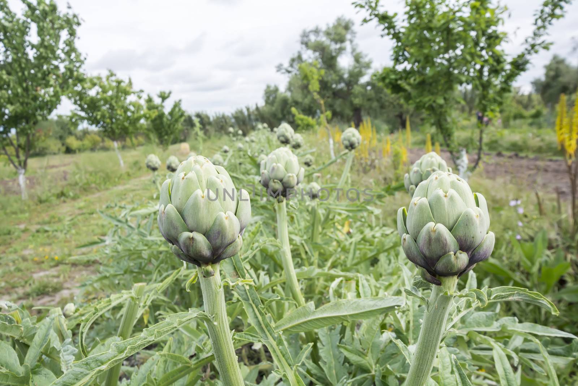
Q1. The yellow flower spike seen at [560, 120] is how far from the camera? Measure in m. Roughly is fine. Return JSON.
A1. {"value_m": 1.65}

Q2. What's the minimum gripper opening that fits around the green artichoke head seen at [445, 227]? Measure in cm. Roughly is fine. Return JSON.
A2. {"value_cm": 9}

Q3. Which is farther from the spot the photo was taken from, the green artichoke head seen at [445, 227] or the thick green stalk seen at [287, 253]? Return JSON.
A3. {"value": "thick green stalk"}

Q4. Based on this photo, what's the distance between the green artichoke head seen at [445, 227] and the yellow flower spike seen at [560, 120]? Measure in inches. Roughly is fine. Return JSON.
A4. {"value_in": 63}

